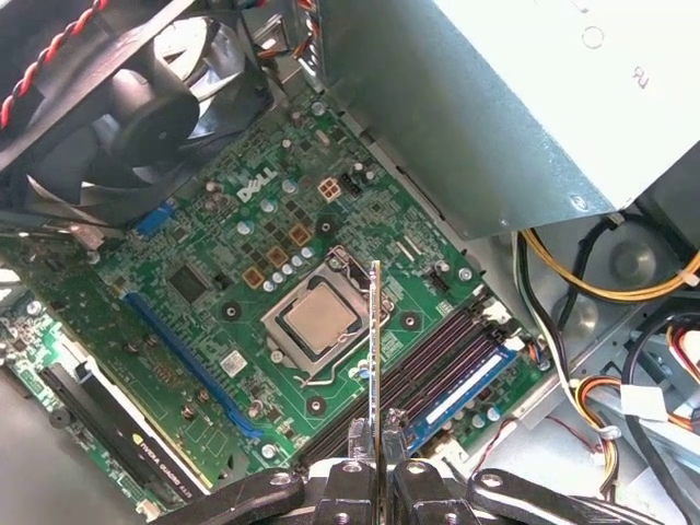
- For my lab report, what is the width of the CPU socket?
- 5.6 cm
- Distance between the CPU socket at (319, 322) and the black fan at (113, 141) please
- 14.4 cm
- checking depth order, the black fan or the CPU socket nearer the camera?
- The black fan
